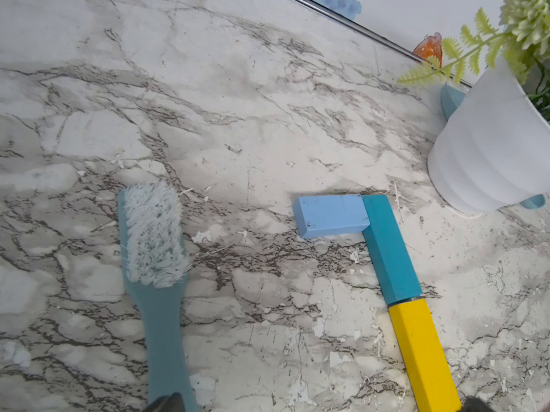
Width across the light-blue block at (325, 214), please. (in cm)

3.1

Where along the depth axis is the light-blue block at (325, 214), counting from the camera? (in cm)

23.3

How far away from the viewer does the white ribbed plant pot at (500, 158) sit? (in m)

0.249

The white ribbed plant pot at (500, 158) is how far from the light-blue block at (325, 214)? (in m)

0.159

